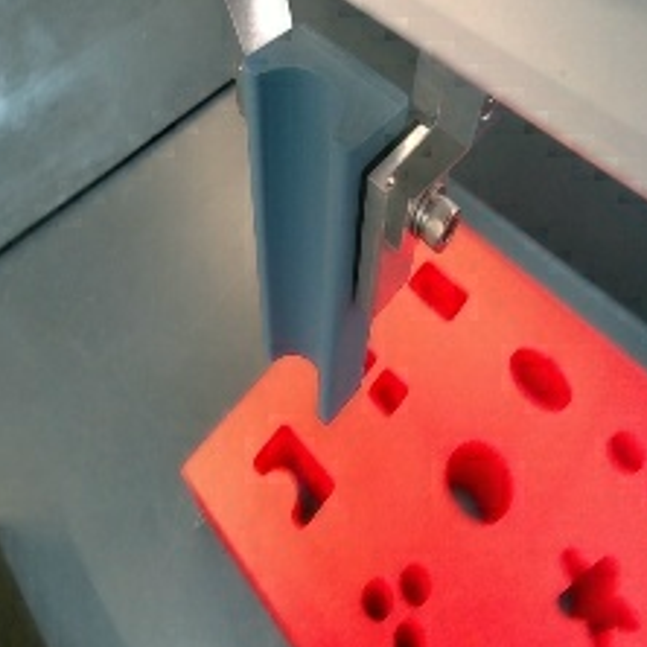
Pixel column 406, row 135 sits 0.112 meters from the camera.
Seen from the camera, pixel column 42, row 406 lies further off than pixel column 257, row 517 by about 0.081 meters.
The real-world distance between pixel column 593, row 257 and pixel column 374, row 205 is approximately 0.326 meters.
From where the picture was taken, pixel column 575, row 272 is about 0.382 meters away.
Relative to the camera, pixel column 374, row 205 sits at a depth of 0.113 meters.
